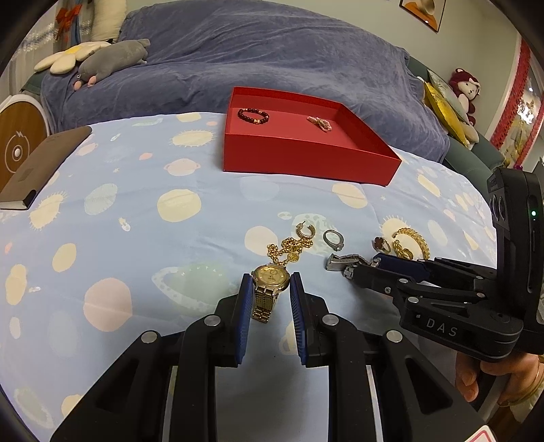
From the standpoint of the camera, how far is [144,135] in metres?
0.264

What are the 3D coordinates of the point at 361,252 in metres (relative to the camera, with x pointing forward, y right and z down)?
(0.196, 0.088, 0.023)

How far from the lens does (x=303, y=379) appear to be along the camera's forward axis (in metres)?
0.114

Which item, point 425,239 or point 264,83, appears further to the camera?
point 264,83

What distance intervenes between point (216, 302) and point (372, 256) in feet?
0.502

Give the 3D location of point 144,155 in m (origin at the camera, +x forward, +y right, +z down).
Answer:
(0.231, -0.172, -0.098)

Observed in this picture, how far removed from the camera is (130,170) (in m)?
0.208

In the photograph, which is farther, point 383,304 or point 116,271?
point 383,304

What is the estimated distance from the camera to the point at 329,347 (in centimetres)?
6.7

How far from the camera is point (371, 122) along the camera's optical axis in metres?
0.774

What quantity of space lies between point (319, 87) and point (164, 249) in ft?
2.780

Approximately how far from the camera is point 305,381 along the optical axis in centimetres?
11.3

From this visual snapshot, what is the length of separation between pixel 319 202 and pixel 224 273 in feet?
0.427

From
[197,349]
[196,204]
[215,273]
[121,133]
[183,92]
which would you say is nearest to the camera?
[197,349]

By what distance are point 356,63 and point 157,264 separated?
1435mm

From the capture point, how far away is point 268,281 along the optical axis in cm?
12.1

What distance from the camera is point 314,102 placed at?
1.266ft
